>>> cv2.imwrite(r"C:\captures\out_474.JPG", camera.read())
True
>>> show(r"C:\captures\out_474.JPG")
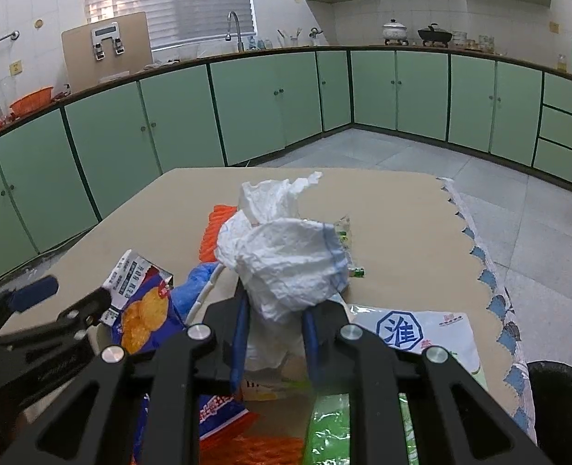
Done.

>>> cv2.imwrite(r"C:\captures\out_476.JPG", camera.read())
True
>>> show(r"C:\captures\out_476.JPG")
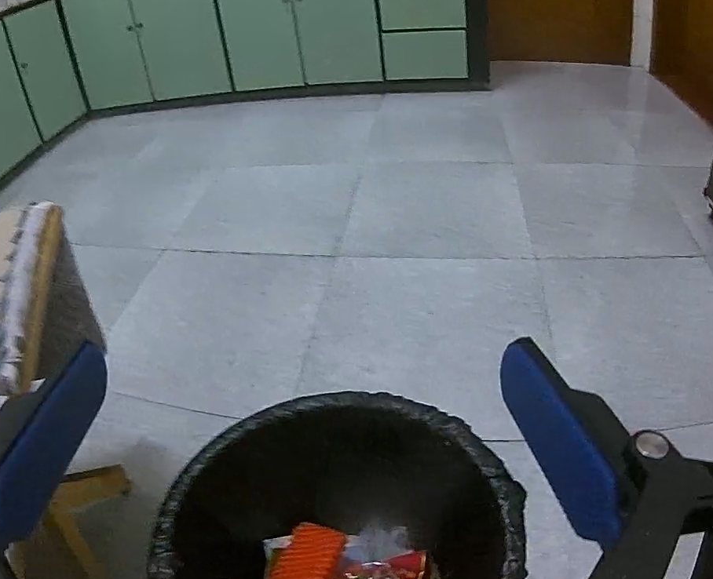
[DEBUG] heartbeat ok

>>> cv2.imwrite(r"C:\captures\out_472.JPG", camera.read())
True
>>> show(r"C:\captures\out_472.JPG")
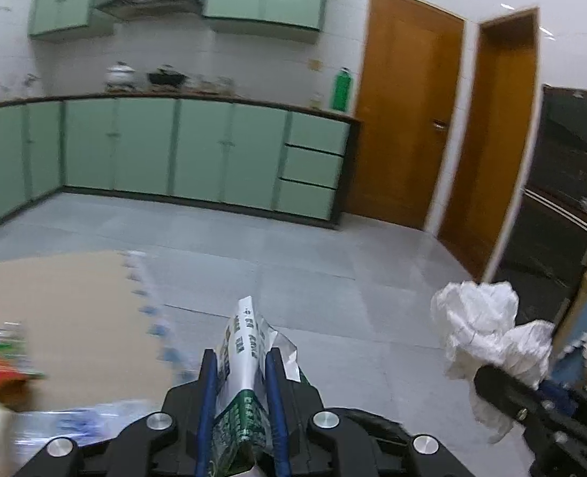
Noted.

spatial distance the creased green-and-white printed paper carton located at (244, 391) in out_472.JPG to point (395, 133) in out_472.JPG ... 271.7 cm.
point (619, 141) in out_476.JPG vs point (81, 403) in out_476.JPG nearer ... Point (81, 403) in out_476.JPG.
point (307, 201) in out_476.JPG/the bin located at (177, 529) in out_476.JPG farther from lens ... Point (307, 201) in out_476.JPG.
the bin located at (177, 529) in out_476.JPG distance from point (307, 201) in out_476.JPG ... 108.7 cm.
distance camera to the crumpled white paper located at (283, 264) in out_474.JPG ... 9.9 cm.
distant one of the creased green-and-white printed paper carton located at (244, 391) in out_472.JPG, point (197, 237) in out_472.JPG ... Point (197, 237) in out_472.JPG.
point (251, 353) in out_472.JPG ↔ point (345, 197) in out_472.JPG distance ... 210.6 cm.
